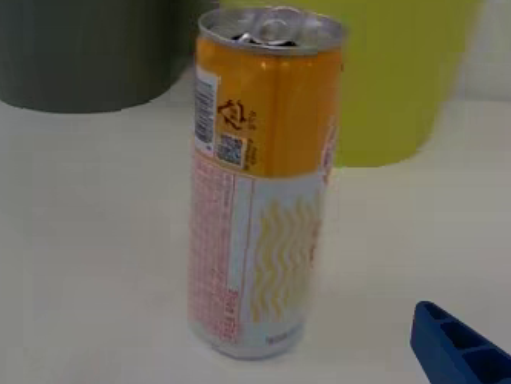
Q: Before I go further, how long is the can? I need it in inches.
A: It's about 5.4 inches long.
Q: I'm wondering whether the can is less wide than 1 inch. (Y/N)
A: N.
